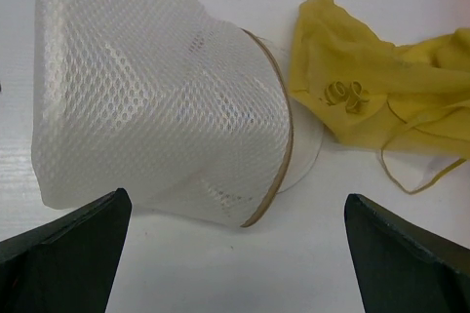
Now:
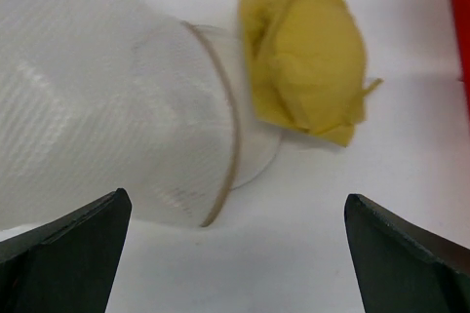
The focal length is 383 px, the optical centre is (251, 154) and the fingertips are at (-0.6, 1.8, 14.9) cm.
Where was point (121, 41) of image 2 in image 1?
[189, 36]
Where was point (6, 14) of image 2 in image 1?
out of view
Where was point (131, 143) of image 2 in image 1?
[196, 130]
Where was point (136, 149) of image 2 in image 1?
[200, 136]
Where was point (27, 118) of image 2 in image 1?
[108, 94]
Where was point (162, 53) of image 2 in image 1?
[225, 51]
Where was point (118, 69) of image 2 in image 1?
[187, 60]
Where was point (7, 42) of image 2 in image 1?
[94, 23]
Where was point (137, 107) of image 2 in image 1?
[204, 96]
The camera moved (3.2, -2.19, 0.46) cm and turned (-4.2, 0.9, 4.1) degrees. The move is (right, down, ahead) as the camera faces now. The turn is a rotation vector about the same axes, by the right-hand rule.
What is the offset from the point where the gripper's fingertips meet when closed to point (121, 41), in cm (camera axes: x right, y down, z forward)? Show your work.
Same point in image 1: (189, 36)
Lens distortion: small
Without the rotation = (189, 36) rotated by (4.2, -0.9, -4.1) degrees = (172, 9)
Disparity in x = 172 − 121 = 51 px
Pixels from centre = 172 − 251 = -79 px
Depth = (focal length × move right − pixels from centre × move ahead) ÷ disparity = (383 × 3.2 − (-79) × 0.46) ÷ 51 = (1225.6 − (-36.34)) ÷ 51 = 1261.94 ÷ 51 = 24.7 cm
Right of the camera = (x − centre x) × depth ÷ focal length = (121 − 251) × 24.7 ÷ 383 = -8.4 cm
Down from the camera = (y − centre y) × depth ÷ focal length = (41 − 154) × 24.7 ÷ 383 = -7.3 cm
Offset = (right, down, depth) − fingertips = (-8.4, -7.3, 24.7) − (-0.6, 1.8, 14.9) = (-7.8, -9.1, 9.8) cm
Between the fingers? no
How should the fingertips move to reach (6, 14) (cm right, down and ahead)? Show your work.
Same point in image 1: out of view, so can't triangulate
Depth ≈ 20.1 cm
Right of the camera ≈ -13.0 cm
Down from the camera ≈ -7.5 cm
Offset = (right, down, depth) − fingertips = (-13.0, -7.5, 20.1) − (-0.6, 1.8, 14.9) = (-12.4, -9.3, 5.2) cm
Between the fingers? no
